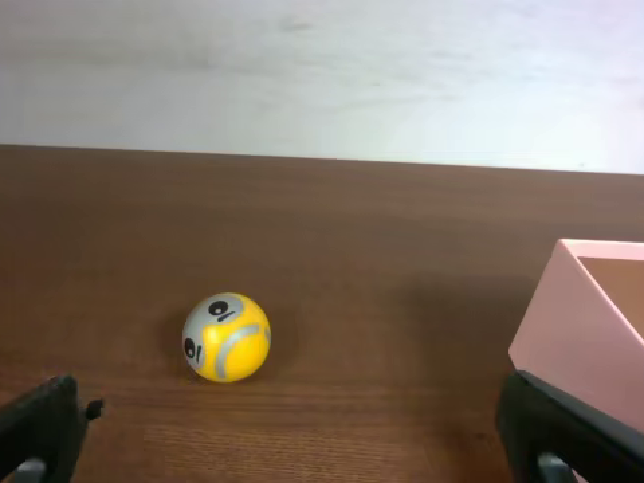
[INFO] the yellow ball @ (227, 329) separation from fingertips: 0.18 metres
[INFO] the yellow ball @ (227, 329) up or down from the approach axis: down
